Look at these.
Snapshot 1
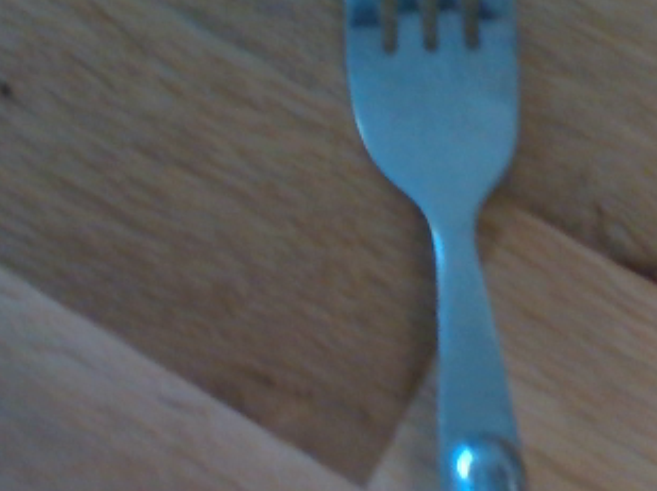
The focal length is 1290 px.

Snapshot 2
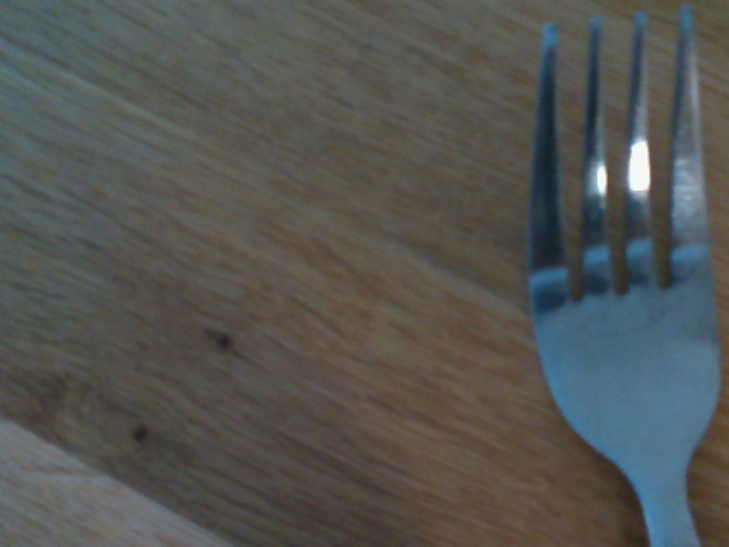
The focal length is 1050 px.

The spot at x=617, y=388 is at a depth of 16.1 cm.
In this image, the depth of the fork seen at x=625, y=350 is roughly 16.2 cm.
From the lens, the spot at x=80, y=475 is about 16.3 cm away.
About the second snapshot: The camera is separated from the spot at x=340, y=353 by 16.5 cm.
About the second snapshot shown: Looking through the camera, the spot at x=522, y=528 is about 16.0 cm away.
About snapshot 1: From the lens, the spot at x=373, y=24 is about 22.3 cm away.
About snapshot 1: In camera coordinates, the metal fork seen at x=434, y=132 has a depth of 21.8 cm.
